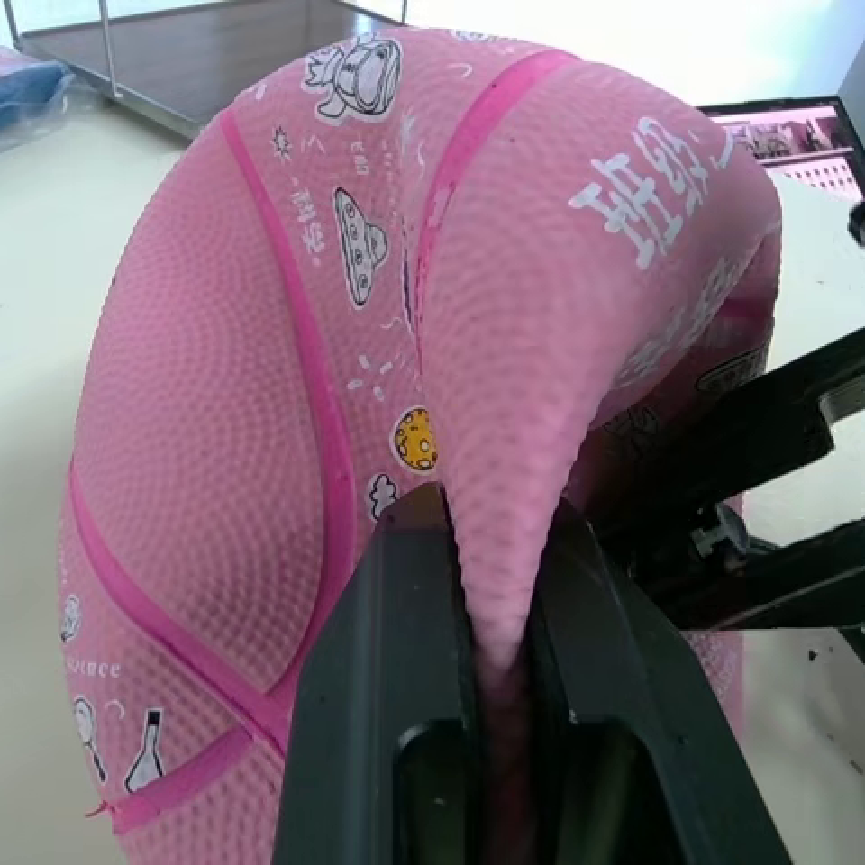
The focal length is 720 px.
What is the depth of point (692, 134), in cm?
8.9
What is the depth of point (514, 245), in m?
0.07
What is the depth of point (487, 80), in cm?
8.6
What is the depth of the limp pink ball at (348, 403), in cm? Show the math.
True size ~ 12.2 cm
Opposite edges: (76, 719), (633, 76)
Size in pixels = sqrt((633 - 76)**2 + (719 - 76)**2) = 851 px
Distance from the camera = focal length * true size / size in pixels = 720 * 12.2 / 851 = 10.3 cm
